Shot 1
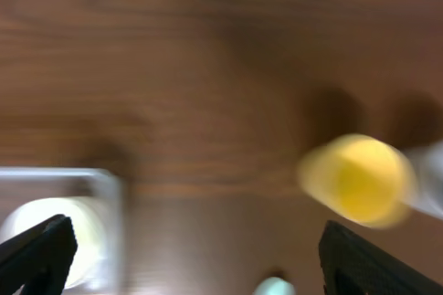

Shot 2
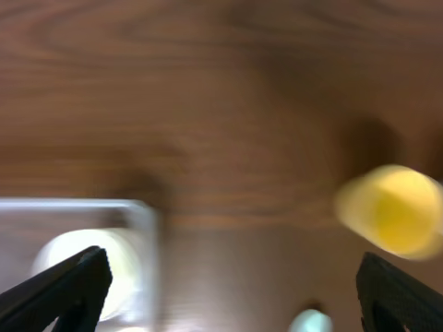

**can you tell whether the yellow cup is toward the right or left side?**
Right.

